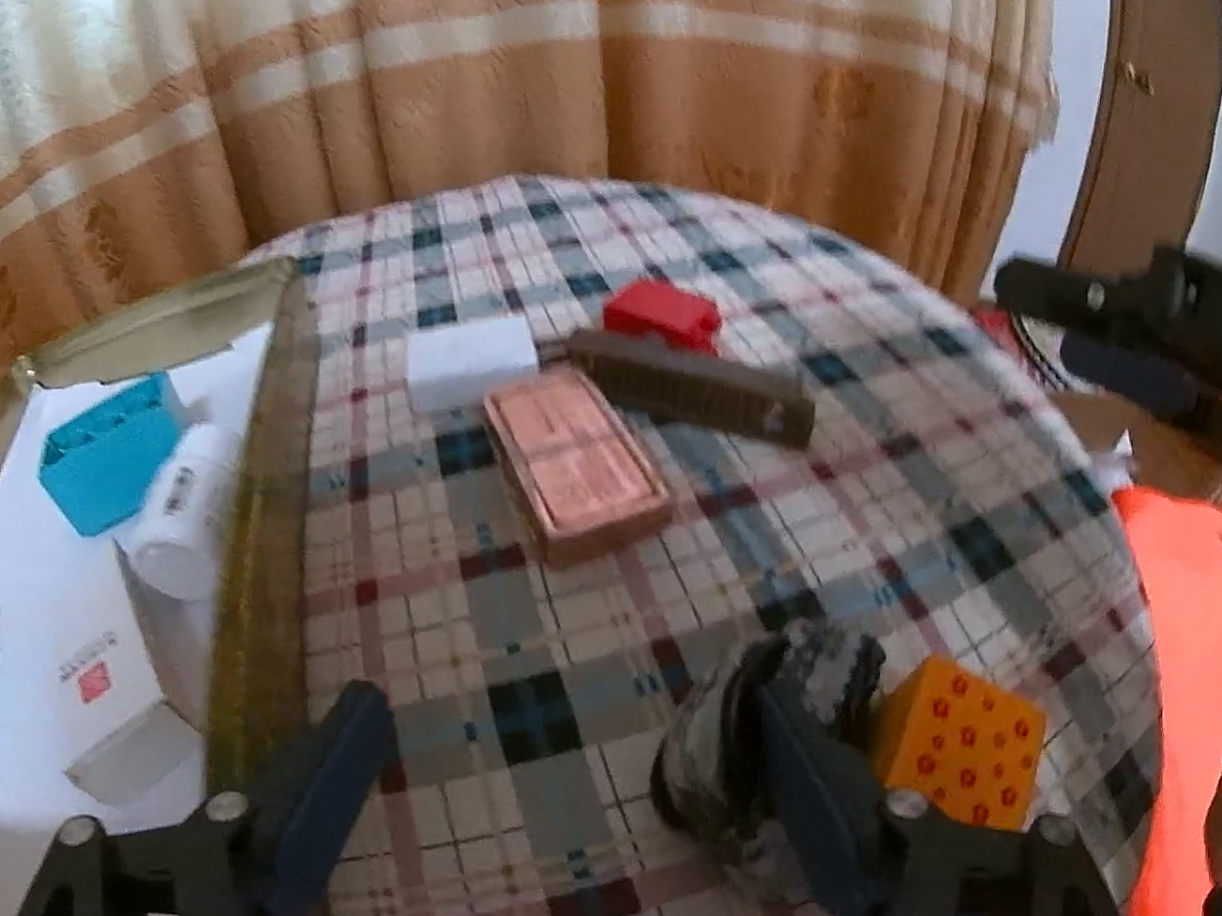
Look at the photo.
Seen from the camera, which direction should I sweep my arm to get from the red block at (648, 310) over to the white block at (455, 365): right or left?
left
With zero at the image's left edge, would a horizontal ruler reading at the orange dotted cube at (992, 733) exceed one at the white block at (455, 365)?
yes
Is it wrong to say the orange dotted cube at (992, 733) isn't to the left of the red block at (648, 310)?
no
